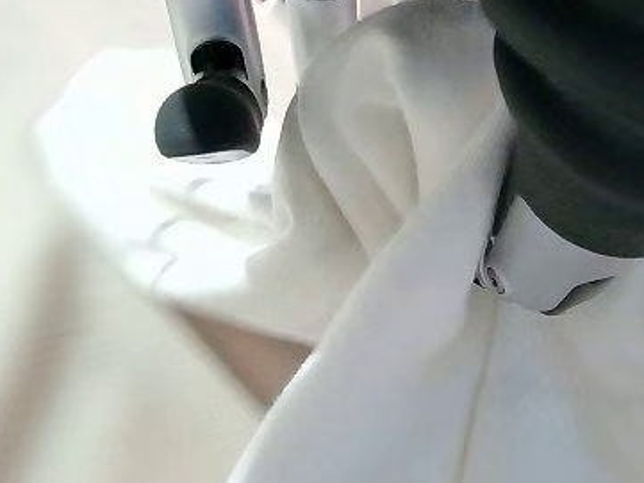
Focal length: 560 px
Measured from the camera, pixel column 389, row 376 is 10 cm away.
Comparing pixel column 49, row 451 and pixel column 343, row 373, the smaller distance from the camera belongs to pixel column 343, row 373.
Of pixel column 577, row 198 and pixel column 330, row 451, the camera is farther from pixel column 330, row 451.
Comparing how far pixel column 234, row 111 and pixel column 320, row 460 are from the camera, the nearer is pixel column 320, row 460.
